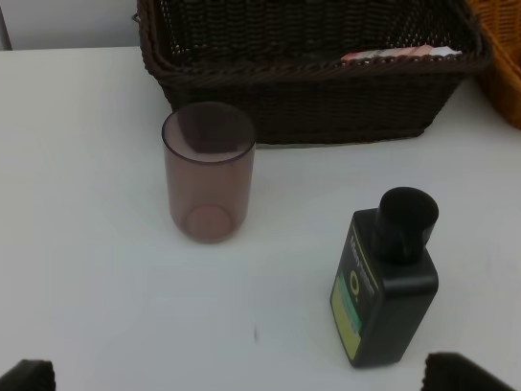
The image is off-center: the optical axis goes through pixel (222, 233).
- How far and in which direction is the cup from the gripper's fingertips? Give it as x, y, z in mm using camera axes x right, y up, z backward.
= [-12, 72, -280]
